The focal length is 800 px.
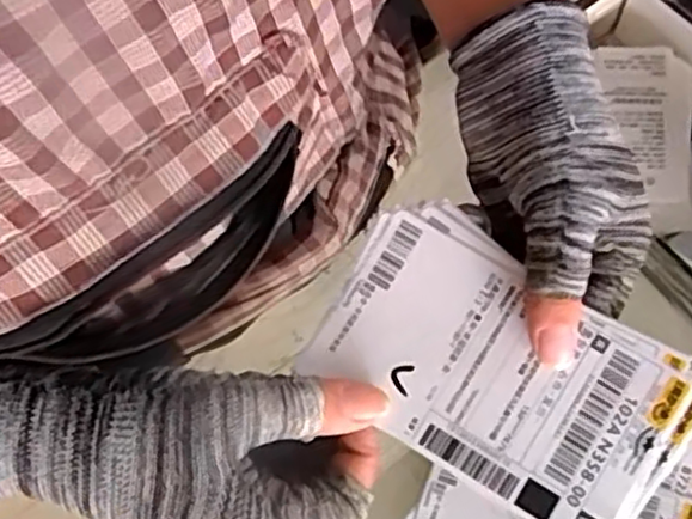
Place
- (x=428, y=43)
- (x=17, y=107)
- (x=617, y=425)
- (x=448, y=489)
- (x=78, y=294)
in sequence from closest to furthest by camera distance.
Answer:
(x=17, y=107)
(x=78, y=294)
(x=617, y=425)
(x=448, y=489)
(x=428, y=43)

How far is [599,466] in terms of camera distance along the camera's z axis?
0.28 m

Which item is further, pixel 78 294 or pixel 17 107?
pixel 78 294

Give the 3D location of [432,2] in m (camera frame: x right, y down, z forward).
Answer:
(0.036, -0.104, 0.330)

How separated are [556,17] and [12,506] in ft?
1.10

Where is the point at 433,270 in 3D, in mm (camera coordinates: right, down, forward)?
(34, 4, 305)

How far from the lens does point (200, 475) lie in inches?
10.42

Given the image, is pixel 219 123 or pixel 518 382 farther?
pixel 518 382

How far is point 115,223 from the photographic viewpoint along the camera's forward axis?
25.3cm

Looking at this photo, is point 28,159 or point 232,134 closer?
point 28,159

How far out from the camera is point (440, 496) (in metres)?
0.37

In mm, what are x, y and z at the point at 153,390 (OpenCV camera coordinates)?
(-62, 43, 271)

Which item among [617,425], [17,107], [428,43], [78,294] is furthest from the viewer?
[428,43]

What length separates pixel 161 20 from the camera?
22.7 centimetres

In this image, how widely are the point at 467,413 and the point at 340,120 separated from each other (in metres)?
0.12

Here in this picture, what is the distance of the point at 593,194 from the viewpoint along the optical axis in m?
0.27

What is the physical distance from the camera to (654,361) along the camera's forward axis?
280 millimetres

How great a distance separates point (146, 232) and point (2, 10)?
7.6 centimetres

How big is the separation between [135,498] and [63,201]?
9.7cm

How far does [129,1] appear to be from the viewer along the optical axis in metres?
0.22

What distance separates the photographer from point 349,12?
0.917ft

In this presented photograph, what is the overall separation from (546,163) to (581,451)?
105mm

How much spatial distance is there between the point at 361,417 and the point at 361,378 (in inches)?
0.68
